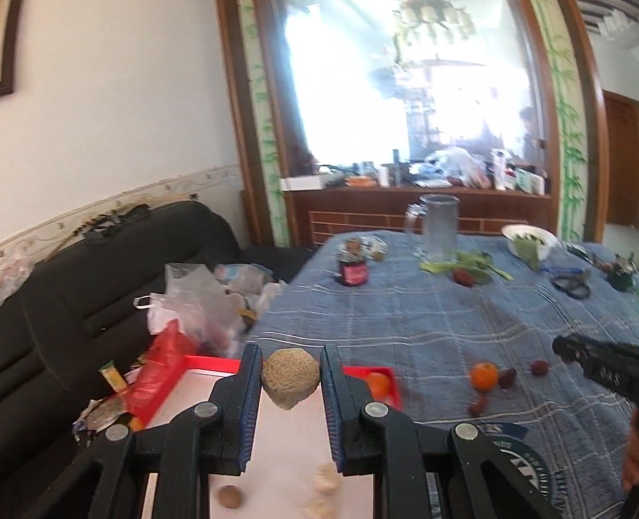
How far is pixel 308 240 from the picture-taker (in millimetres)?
1504

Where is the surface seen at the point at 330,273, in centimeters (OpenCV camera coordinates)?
(2.4, 2.9, 63.0)

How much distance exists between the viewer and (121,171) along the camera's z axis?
1110mm

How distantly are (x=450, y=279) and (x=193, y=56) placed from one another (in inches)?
68.78

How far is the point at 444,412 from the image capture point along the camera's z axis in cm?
27.7

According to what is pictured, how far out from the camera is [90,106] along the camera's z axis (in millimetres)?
894

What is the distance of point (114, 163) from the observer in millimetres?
1070

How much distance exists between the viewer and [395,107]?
4.060 feet

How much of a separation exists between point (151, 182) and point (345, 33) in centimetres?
120.6

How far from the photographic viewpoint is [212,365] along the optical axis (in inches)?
13.74

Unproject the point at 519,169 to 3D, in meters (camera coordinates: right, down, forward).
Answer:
(0.818, -0.373, 0.983)

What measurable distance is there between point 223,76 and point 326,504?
2.044 metres

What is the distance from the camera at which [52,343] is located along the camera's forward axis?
628 mm

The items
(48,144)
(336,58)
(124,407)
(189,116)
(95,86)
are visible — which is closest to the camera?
(124,407)

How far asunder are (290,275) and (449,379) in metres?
0.930

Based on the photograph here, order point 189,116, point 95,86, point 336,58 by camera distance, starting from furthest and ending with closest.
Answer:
point 189,116 > point 336,58 > point 95,86

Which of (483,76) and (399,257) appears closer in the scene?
(399,257)

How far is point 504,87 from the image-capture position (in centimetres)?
96.9

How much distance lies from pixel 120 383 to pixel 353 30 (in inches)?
69.38

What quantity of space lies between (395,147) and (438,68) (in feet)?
1.461

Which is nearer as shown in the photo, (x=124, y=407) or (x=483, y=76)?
(x=124, y=407)

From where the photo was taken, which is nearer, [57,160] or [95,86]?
[57,160]

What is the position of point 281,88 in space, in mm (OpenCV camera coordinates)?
(-178, -888, 1364)
